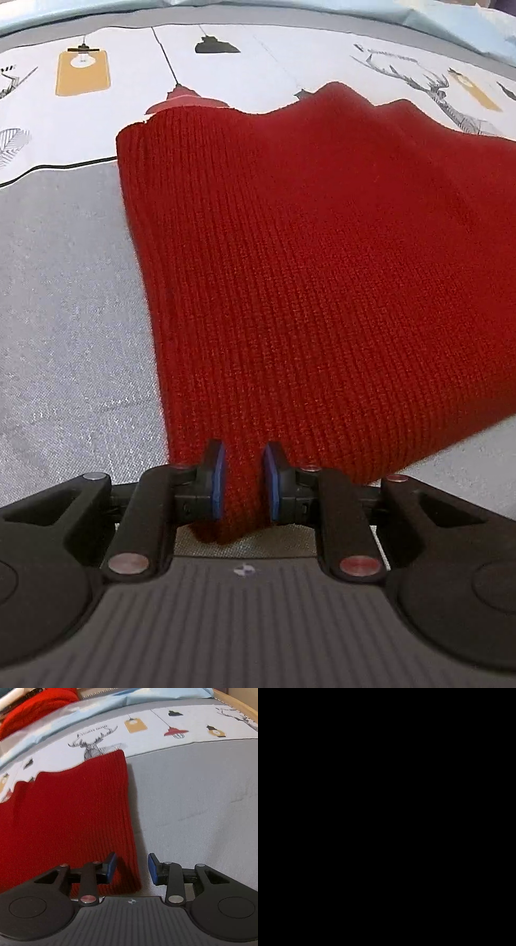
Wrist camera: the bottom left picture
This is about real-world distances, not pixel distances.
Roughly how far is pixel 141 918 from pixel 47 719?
99.9 cm

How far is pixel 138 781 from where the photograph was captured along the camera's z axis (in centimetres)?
29.6

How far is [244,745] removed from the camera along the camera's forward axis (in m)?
0.301

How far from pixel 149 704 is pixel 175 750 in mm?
428

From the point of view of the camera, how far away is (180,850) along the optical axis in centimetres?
20.9

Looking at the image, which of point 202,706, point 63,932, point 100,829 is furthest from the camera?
point 202,706

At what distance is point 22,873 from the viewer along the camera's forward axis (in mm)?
178

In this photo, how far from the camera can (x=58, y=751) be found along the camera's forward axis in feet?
1.519

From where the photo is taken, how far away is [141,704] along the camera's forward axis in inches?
22.16

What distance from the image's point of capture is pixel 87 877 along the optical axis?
7.7 cm

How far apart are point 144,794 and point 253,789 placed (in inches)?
9.38

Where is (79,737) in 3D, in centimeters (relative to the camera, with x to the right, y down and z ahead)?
(-18.9, -30.4, 48.6)

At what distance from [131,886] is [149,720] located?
51.6 centimetres

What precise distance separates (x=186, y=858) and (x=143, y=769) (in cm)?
20.5

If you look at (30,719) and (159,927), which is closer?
(159,927)

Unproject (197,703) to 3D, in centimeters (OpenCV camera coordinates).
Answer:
(32.8, -55.8, 50.4)

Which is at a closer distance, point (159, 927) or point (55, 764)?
point (159, 927)

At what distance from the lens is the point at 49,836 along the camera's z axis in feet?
0.671

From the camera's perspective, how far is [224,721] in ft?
1.261

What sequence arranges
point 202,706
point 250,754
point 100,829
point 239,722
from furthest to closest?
point 202,706, point 239,722, point 250,754, point 100,829

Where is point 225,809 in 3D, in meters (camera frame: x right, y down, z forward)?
(0.172, -0.014, 0.225)

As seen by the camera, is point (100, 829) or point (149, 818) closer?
point (100, 829)

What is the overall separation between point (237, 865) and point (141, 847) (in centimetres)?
15.7
